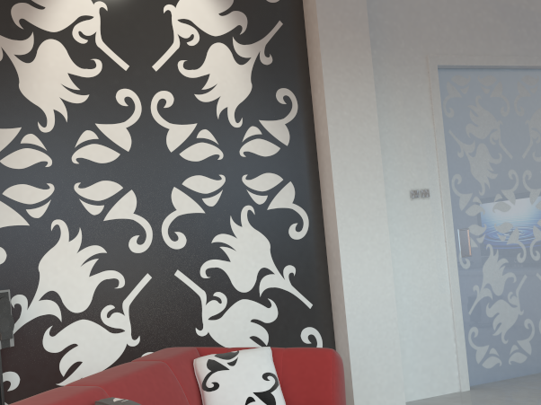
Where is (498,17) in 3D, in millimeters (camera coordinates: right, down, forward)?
(1818, -1477, 6339)

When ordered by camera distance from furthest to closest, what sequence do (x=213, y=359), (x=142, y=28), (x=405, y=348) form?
(x=405, y=348) > (x=142, y=28) > (x=213, y=359)

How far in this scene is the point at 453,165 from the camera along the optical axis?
6.17 metres

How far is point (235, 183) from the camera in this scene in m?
5.37

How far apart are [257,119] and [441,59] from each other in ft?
5.28

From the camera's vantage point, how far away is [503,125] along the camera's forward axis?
6388 mm

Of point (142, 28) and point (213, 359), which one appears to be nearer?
point (213, 359)

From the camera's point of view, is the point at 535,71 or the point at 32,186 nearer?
the point at 32,186

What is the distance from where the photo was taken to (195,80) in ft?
17.5

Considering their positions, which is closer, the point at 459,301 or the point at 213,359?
the point at 213,359

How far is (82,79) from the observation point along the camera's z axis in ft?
16.5

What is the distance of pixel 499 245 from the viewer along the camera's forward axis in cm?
627

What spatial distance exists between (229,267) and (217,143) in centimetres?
83

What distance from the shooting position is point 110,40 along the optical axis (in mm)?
5127

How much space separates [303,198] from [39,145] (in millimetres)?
1792

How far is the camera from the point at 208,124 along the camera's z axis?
17.5ft

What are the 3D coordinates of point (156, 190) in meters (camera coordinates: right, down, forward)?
(-0.73, -0.07, 5.16)

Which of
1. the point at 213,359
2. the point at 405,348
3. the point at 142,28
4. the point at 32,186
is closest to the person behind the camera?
the point at 213,359

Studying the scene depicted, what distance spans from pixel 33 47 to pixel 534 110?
3.96 metres

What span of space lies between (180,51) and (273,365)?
2339mm

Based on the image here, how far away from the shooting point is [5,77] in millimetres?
4862

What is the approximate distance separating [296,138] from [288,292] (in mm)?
1069

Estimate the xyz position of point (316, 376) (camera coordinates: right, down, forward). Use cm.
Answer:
(23, 86, 392)
